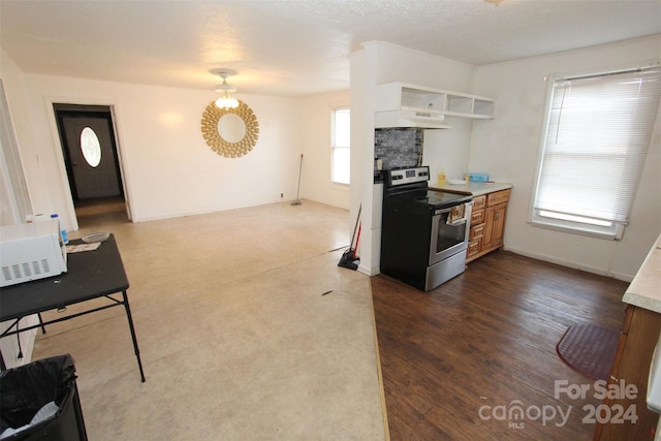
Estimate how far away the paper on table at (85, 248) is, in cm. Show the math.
Edge pixels: (66, 249), (100, 245)
Actual size ≈ 23.9 cm
Apparent size = sqrt((100 - 66)^2 + (249 - 245)^2) = 34 px
Focal length ≈ 310 px
Depth = focal length * actual size / apparent size = 310 * 23.9 / 34 = 217.9 cm
